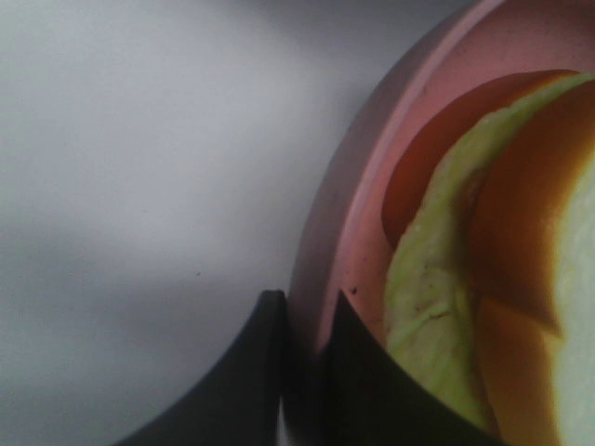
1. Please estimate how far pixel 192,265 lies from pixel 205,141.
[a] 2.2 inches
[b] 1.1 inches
a
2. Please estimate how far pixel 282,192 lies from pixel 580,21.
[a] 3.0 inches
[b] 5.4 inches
b
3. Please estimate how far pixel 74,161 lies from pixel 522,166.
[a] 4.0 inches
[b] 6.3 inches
b
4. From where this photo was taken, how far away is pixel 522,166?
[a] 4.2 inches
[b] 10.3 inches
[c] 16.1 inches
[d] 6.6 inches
a
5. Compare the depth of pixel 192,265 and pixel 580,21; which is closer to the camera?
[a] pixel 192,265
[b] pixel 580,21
b
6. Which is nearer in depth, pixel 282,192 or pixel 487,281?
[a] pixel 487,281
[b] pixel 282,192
a
